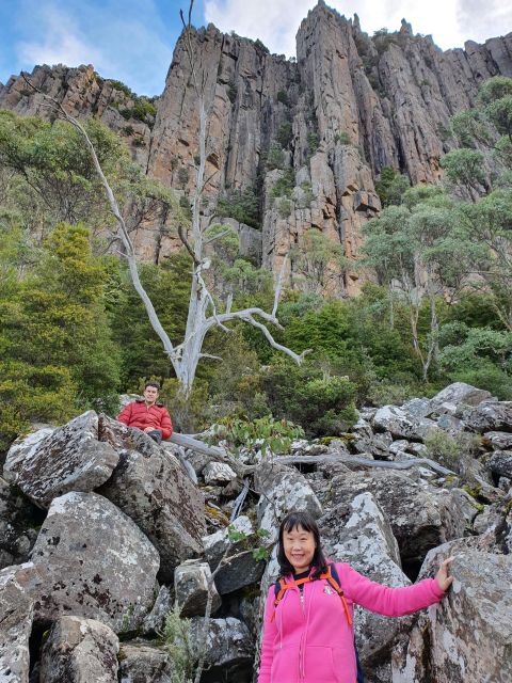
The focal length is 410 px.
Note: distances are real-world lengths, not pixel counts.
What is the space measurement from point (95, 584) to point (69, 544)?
316 mm

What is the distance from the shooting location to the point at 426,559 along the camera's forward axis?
233 centimetres

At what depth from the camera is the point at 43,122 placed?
895 inches

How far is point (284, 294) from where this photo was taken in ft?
98.9

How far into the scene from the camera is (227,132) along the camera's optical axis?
196 feet

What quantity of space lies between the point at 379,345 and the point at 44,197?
1804 centimetres

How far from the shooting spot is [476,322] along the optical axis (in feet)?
71.2

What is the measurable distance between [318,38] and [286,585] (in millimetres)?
79556

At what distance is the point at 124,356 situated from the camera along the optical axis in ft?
47.4

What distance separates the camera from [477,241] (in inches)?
666

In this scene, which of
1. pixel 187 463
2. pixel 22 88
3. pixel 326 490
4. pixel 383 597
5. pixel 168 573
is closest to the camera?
pixel 383 597

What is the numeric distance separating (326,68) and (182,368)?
65.2 metres

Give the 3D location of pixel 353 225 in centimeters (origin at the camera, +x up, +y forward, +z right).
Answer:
(1256, 4412, 1059)

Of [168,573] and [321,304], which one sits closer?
[168,573]

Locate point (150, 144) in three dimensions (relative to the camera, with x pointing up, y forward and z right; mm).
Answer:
(24317, 50250, -12982)

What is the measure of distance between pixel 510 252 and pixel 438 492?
1883 cm

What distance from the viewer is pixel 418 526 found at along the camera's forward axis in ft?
9.82

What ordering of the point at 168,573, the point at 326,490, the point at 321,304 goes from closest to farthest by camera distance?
the point at 168,573 → the point at 326,490 → the point at 321,304

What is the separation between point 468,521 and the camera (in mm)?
3953

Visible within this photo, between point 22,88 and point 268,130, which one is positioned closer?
point 22,88

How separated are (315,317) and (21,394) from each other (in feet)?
52.2

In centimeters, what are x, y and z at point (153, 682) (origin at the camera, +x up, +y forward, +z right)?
(-187, 223, -56)

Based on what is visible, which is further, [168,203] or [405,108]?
[405,108]
